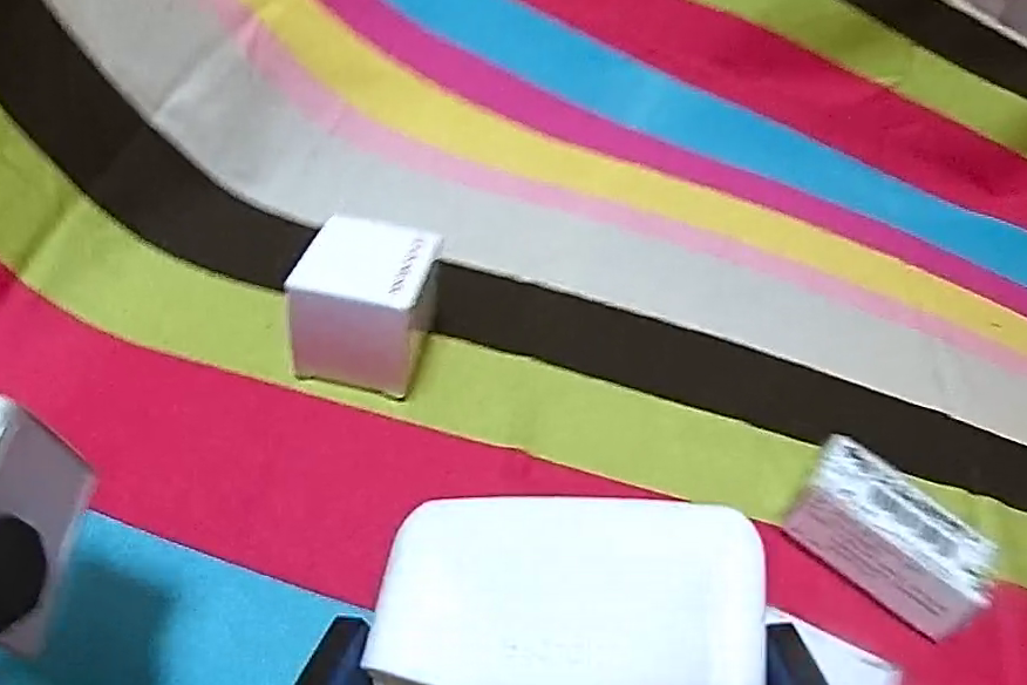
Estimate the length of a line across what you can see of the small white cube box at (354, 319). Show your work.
Actual span ≈ 5.4 cm
Edge pixels: (340, 382), (377, 221)
Span in pixels = √((377 − 340)² + (382 − 221)²) = 165 px
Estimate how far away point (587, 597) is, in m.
0.102
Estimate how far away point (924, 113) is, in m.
0.440
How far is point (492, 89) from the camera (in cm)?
36.7
